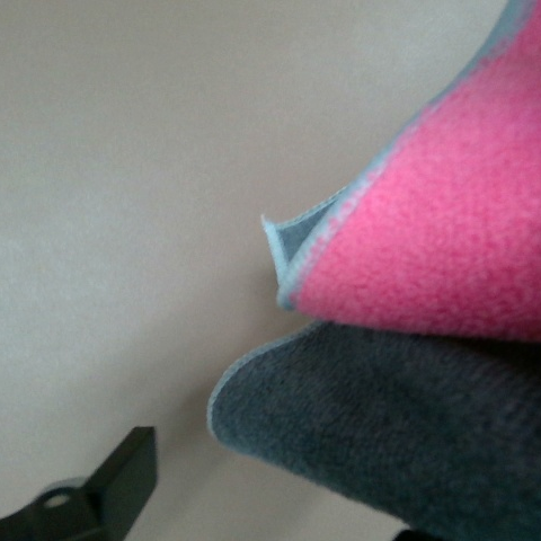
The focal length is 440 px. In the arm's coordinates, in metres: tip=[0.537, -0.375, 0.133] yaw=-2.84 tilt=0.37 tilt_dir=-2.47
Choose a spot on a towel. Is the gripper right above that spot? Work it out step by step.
Towel: at (471, 428)
Spot straight below the gripper: (220, 377)
Error right in the picture ≈ 0.014 m
Error up in the picture ≈ 0.027 m (measured in the arm's xy plane; from this camera angle, the point appears below the landing spot)
Picture right, in the arm's axes = (cos(yaw), sin(yaw)) = (cos(-2.84), sin(-2.84)) = (-0.955, -0.297)
Picture up, in the arm's axes = (-sin(yaw), cos(yaw)) = (0.297, -0.955)
Move = error right * picture right + error up * picture up = 0.014 * (-0.955, -0.297) + 0.027 * (0.297, -0.955) = (-0.005, -0.030) m
New position = tip + move = (0.537, -0.375) + (-0.005, -0.030) = (0.532, -0.405) m
Distance to move = sqrt((-0.005)^2 + (-0.030)^2) = 0.030 m
Lined up (within 0.02 m)? 0.030 >= 0.02, so no
